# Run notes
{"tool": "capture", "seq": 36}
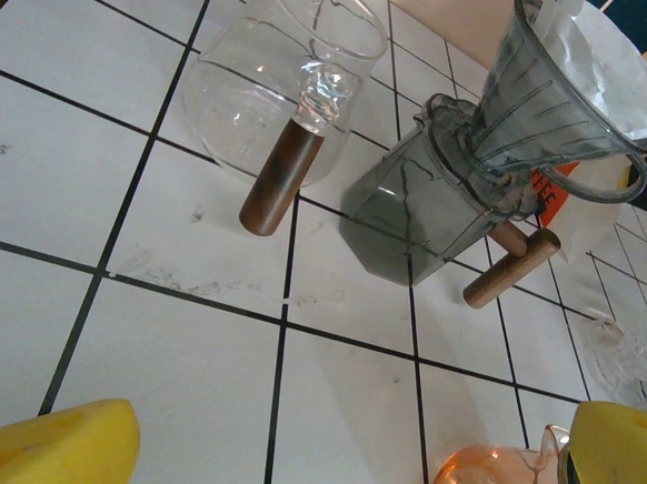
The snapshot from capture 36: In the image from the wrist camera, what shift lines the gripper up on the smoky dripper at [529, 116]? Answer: Right: 8.7cm and up: 4.1cm.
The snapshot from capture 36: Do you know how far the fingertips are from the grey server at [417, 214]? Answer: 19.6cm.
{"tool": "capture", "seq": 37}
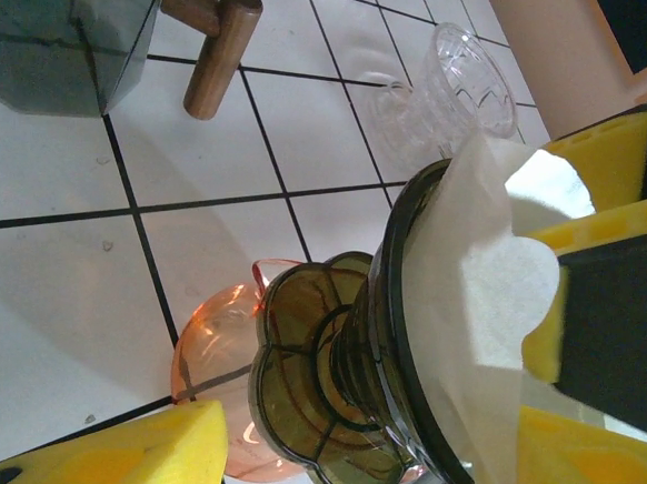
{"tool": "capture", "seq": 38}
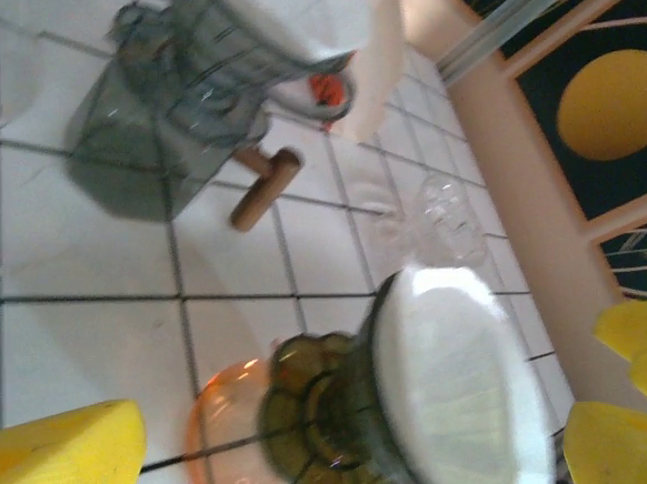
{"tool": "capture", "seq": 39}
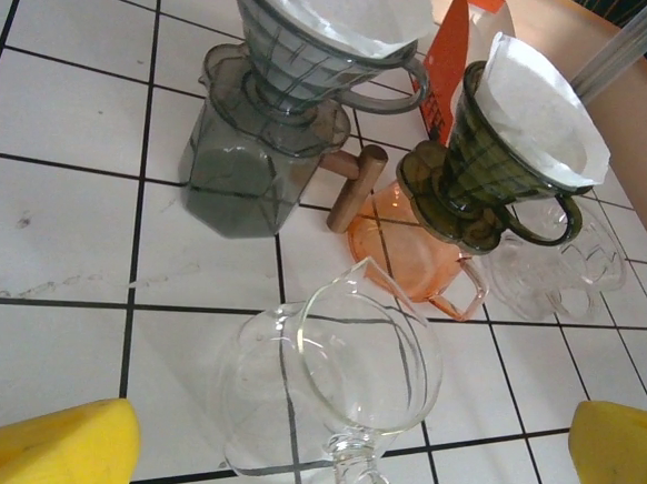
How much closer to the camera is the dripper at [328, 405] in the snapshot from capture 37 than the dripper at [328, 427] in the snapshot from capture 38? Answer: 5.4cm.
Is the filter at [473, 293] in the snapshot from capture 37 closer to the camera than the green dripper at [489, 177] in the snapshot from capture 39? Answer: Yes.
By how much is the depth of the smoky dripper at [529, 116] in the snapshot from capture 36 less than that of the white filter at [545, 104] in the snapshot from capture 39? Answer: 7.1cm.
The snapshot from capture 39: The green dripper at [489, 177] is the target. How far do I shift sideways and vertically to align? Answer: Right: 8.1cm and up: 0.2cm.
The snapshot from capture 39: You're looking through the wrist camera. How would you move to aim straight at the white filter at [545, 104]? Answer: Right: 12.6cm and up: 3.8cm.
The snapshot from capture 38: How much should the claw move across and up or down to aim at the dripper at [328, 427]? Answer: Left: 1.1cm and down: 9.3cm.
